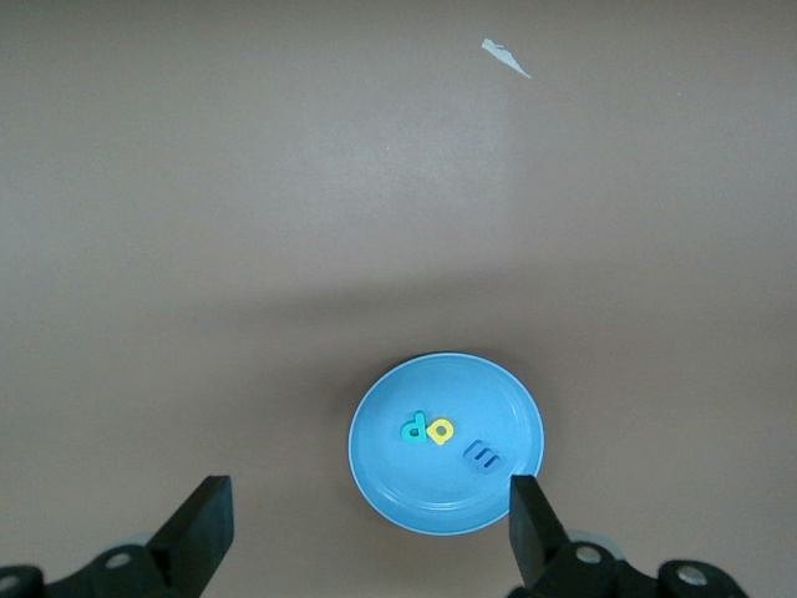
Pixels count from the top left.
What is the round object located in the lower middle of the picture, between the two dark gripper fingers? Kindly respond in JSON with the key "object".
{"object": "plate"}
To get the tool pointing straight at the blue plate at <411, 488>, which way do I go and by how much? Answer in a sentence.
Move 20 millimetres right and 163 millimetres down to align with the blue plate at <411, 488>.
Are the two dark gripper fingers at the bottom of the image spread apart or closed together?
Spread apart
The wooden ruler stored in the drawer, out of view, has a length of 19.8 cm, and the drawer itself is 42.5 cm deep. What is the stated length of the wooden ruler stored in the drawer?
19.8 cm
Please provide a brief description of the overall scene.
The photograph looks down on a plain greyish-beige surface on which a round blue plate holds a few small, colourful letter-shaped pieces. Two dark gripper fingers extend into view from the bottom edge. A small pale scrap lies near the top of the image.
